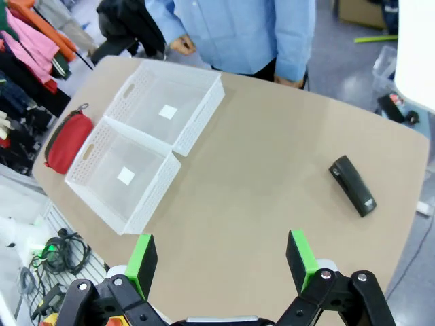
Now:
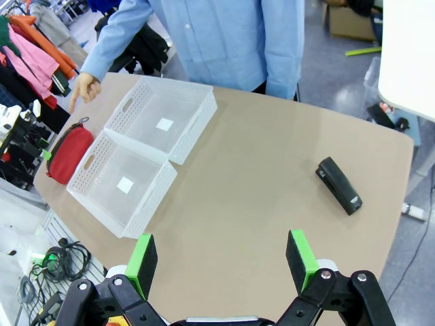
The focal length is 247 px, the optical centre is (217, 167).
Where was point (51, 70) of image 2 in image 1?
[51, 54]
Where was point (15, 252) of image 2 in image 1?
[14, 244]
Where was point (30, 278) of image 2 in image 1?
[29, 269]
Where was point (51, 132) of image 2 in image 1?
[52, 116]
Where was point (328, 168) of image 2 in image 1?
[343, 167]
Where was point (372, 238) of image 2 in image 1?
[384, 242]
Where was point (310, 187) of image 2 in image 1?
[323, 185]
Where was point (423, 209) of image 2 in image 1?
[429, 204]
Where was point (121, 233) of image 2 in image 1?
[122, 230]
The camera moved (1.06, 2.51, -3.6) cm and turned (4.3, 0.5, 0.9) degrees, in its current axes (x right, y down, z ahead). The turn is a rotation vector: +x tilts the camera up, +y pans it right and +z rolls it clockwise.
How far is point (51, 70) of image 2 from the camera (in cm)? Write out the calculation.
Same point in image 1: (51, 54)
Lens distortion: too large to triangulate
Estimated depth ≈ 146.1 cm
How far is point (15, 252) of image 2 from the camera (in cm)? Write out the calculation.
Same point in image 1: (14, 244)
Lens distortion: too large to triangulate
Estimated depth ≈ 66.7 cm
